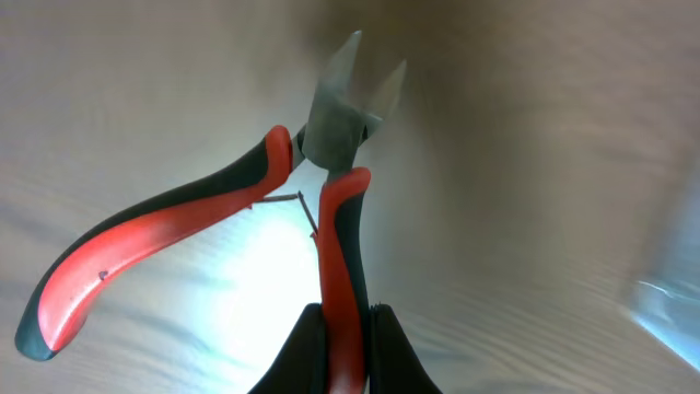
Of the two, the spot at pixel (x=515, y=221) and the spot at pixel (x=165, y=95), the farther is the spot at pixel (x=515, y=221).
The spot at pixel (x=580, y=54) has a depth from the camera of 24 centimetres.
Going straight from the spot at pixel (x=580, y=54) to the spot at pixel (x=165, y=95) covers 28 centimetres.
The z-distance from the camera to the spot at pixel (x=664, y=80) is 25 centimetres.
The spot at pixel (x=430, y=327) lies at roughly 27 centimetres from the camera.
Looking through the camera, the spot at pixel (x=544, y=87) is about 24 centimetres away.
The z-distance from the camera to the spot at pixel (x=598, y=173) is 26 centimetres.
